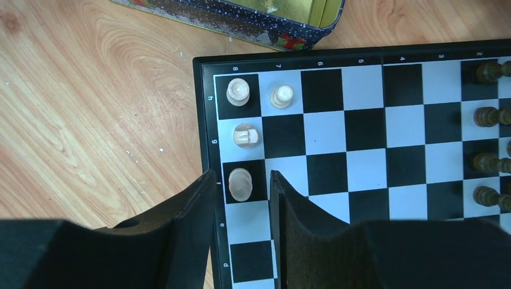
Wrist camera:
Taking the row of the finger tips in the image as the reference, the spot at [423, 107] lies above it.
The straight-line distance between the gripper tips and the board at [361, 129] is 107 mm.
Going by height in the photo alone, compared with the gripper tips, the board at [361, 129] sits higher.
